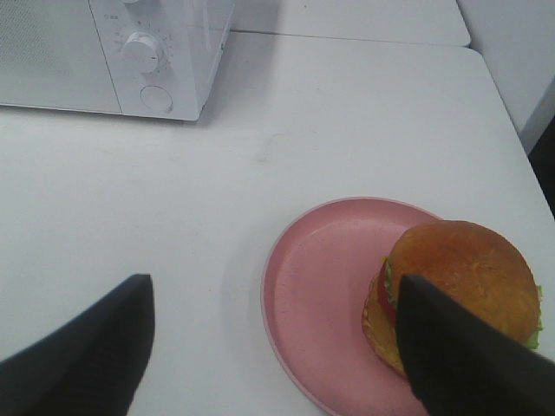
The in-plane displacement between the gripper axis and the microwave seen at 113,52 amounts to 0.165 metres to the left and 0.045 metres up.
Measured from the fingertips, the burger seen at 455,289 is 0.200 metres away.
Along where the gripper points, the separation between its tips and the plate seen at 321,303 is 0.214 metres.
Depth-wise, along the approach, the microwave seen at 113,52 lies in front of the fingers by 0.382 metres.
